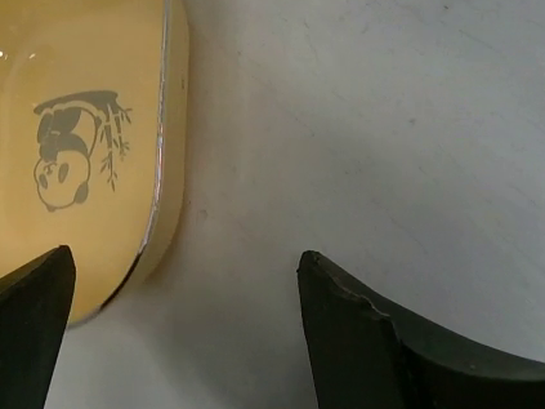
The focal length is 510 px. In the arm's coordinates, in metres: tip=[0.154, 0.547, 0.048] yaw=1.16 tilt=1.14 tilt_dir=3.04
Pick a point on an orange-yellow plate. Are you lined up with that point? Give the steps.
Orange-yellow plate: pixel (47, 110)
Spot straight below the gripper: (226, 266)
Offset right in the picture ~ -0.085 m
Offset up in the picture ~ 0.069 m
Picture right, in the arm's axes = (cos(yaw), sin(yaw)) = (cos(1.16), sin(1.16)) = (0.399, 0.917)
Picture up, in the arm's axes = (-sin(yaw), cos(yaw)) = (-0.917, 0.399)
Move = offset right * picture right + offset up * picture up = -0.085 * (0.399, 0.917) + 0.069 * (-0.917, 0.399) = (-0.097, -0.050) m
Goal = tip + move = (0.154, 0.547) + (-0.097, -0.050) = (0.057, 0.497) m
Distance to move = sqrt((-0.097)**2 + (-0.050)**2) = 0.109 m
Lined up (within 0.02 m)? 0.109 >= 0.02, so no
